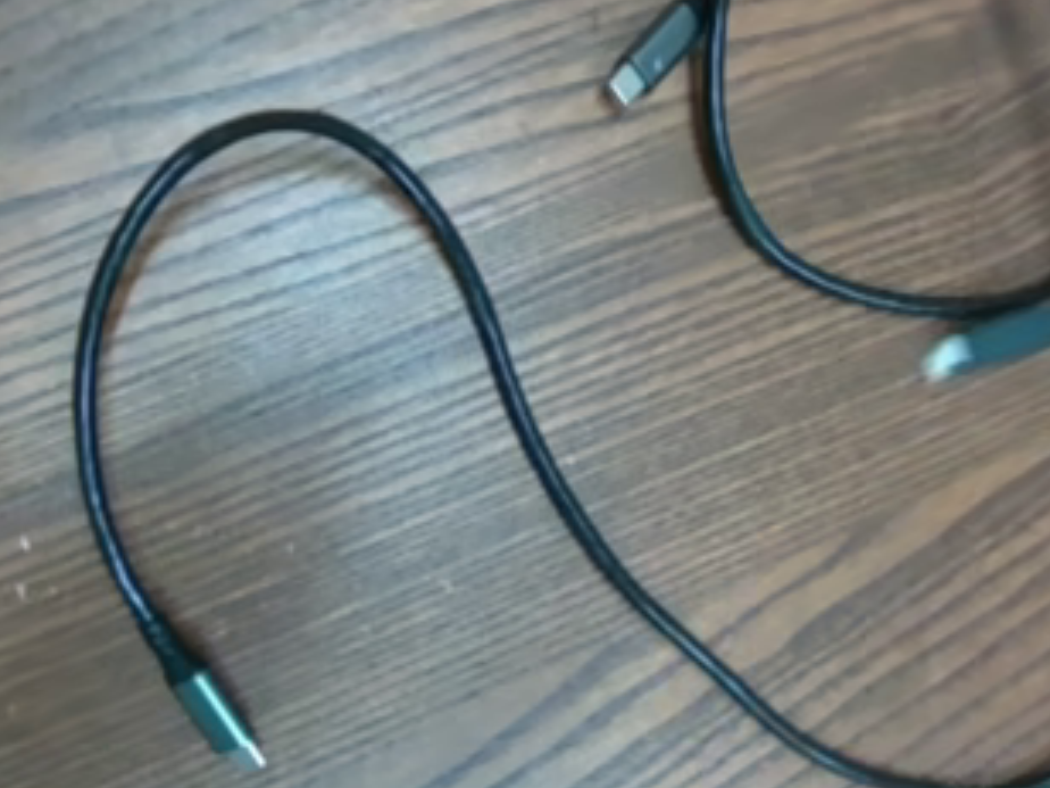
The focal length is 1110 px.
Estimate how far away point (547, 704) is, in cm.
27.5
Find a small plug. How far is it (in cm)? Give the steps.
Pixel: (652, 56)
Opposite edges: (611, 96), (695, 11)
Span in pixels = sqrt((695 - 611)^2 + (96 - 11)^2) = 120 px
Actual span: about 3.0 cm
Depth = focal length * actual span / span in pixels = 1110 * 3.0 / 120 = 27.8 cm
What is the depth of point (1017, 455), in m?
0.29
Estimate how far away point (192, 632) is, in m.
0.26
